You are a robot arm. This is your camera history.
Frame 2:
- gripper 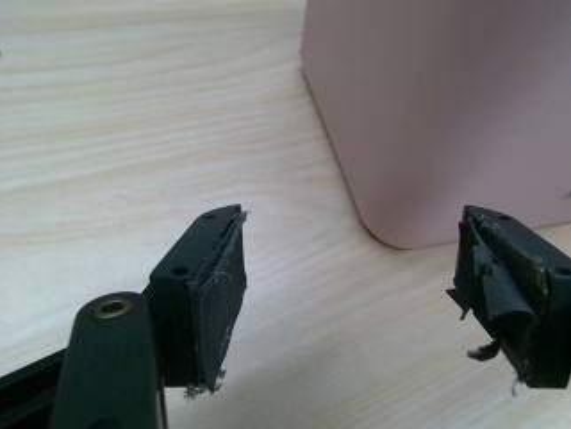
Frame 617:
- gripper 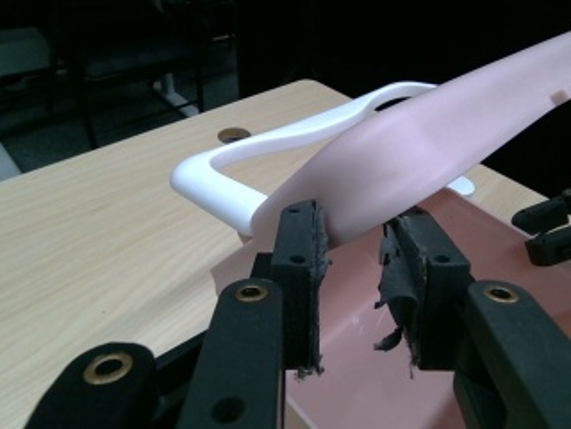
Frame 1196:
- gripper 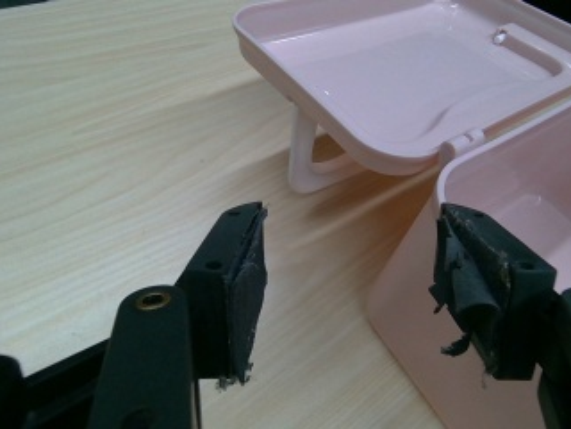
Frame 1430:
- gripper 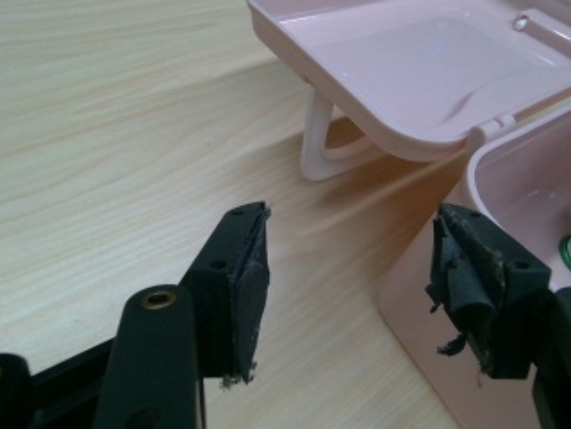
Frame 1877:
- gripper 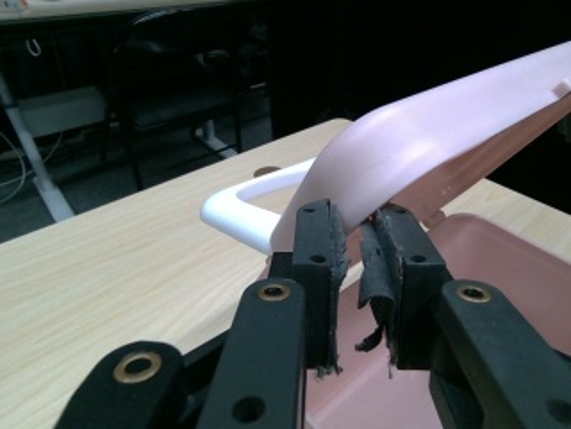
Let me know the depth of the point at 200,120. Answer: 55.0 inches
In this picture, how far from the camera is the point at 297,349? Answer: 2.3 inches
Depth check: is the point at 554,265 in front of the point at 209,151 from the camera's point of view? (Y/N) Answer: Y
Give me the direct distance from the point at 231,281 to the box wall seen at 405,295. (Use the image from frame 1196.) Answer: 5.7 inches
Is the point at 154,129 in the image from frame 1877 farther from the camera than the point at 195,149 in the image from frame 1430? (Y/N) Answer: Y
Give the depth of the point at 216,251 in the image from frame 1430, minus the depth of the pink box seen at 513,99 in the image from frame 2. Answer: -0.8 inches
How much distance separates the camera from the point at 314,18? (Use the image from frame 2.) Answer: 7.7 inches
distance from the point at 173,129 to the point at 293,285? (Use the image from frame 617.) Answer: 22.0 inches
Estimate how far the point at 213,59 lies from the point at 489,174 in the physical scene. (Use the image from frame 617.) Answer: 83.7 inches
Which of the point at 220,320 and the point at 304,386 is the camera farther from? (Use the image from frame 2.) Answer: the point at 304,386
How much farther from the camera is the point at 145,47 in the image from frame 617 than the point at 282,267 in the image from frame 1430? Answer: 42.2 inches
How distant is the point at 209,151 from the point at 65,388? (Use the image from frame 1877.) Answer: 68.6 inches
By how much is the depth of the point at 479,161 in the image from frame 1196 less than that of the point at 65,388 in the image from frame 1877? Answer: 6.8 inches
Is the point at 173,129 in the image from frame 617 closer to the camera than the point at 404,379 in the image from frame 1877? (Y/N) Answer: N
